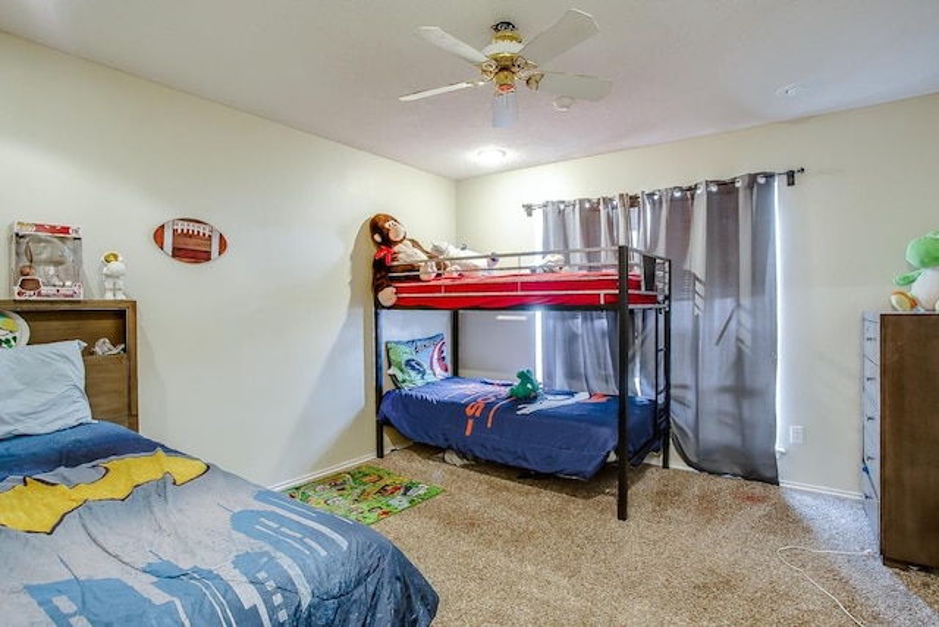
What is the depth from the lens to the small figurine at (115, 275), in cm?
239.5
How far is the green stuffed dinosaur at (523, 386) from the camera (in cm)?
366.0
